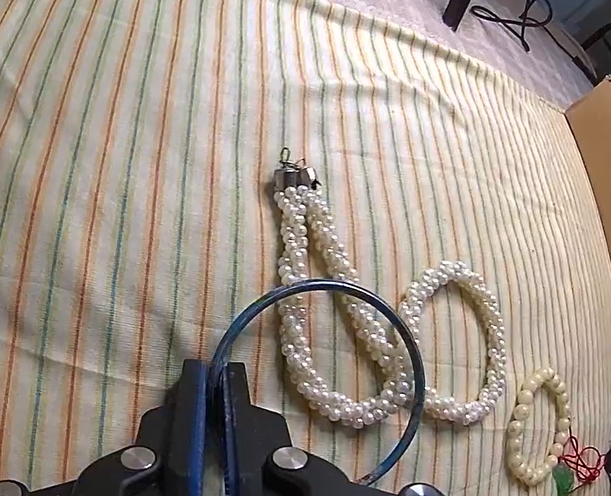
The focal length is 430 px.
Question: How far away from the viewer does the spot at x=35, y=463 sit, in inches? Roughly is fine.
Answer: ~3 in

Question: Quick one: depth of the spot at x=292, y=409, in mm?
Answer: ~126 mm

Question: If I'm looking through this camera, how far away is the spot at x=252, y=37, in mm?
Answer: ~174 mm

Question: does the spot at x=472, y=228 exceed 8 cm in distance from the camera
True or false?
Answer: true

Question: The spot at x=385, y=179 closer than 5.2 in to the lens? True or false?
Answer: false

